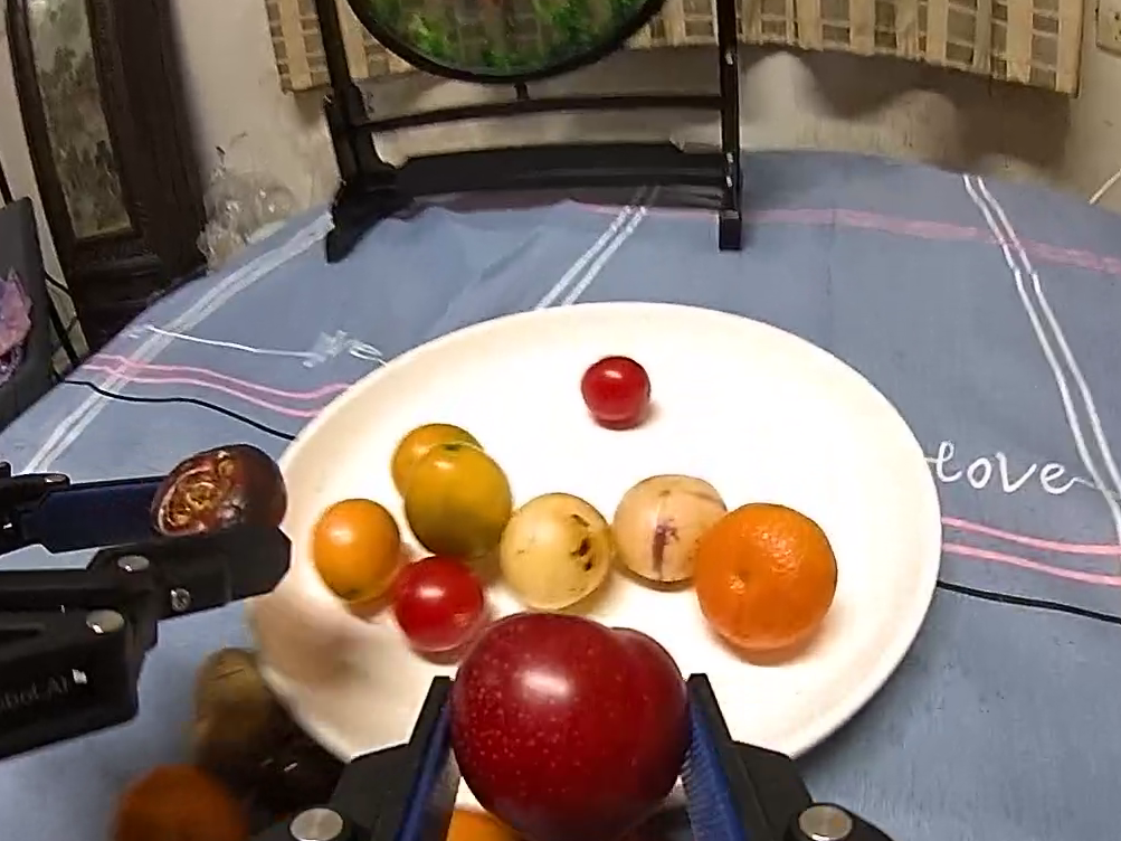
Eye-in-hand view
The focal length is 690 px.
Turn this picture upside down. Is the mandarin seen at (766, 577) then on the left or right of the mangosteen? left
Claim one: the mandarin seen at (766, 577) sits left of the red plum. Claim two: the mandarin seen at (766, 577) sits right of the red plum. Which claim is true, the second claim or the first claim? the second claim
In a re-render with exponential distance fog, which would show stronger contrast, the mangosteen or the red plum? the red plum
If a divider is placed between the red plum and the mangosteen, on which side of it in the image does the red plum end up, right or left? right
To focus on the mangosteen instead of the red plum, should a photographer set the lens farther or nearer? farther
